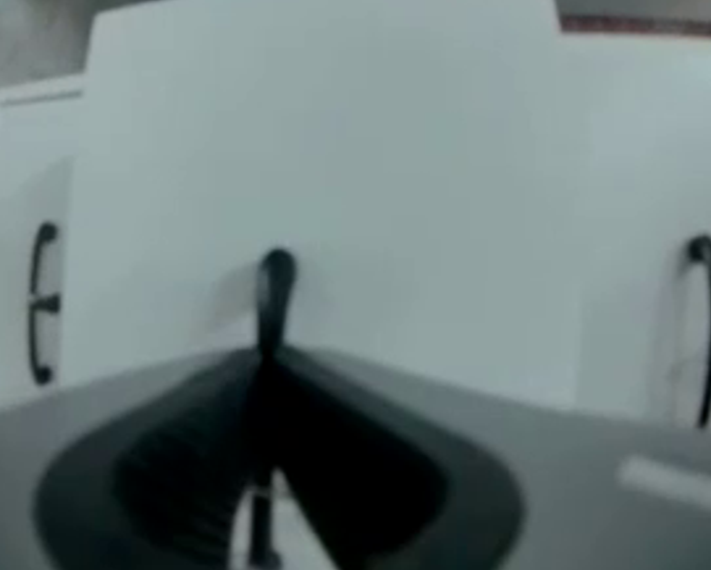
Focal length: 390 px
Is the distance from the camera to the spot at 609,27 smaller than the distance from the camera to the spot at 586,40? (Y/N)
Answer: N
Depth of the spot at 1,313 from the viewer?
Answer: Measured from the camera, the spot at 1,313 is 22.7 centimetres away.
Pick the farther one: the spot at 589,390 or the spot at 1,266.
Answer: Of the spot at 589,390 and the spot at 1,266, the more distant from the viewpoint is the spot at 1,266.
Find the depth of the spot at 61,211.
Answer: Looking through the camera, the spot at 61,211 is about 21.0 centimetres away.
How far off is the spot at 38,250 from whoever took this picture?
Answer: Along the camera's viewing axis, the spot at 38,250 is 20.5 centimetres out.
